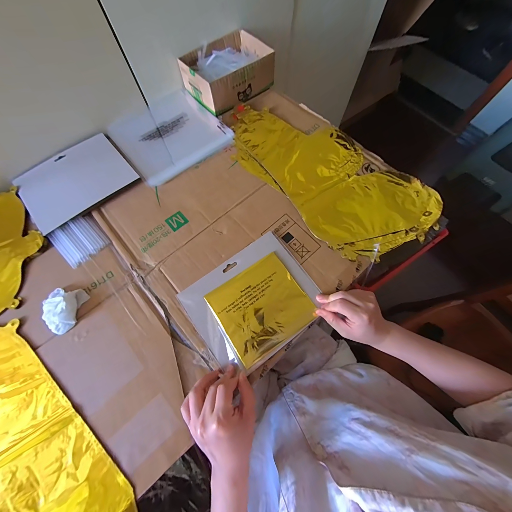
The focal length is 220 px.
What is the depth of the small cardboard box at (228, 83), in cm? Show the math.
Endpoints: (188, 92), (272, 48)
Real size ≈ 22.0 cm
Size in the image = √((272 − 188)² + (92 − 48)²) = 95 px
Distance = focal length × real size / size in the image = 220 × 22.0 / 95 = 50.9 cm
